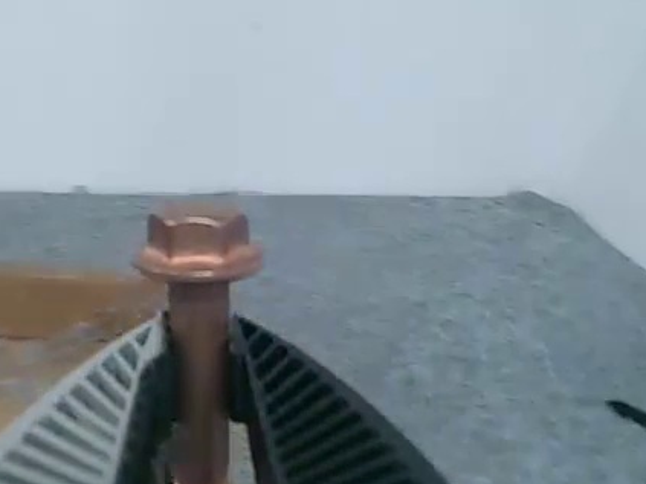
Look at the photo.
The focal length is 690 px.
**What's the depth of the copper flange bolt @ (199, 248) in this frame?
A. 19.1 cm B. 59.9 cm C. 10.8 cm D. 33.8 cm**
C

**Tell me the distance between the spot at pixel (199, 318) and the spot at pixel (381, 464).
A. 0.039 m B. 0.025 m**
A

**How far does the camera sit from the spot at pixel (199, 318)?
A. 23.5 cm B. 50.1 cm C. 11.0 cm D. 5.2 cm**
C

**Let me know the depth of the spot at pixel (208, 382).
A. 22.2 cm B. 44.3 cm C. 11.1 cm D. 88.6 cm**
C

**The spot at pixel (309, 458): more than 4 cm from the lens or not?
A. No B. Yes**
B

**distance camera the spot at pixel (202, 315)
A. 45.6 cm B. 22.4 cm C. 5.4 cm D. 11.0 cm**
D

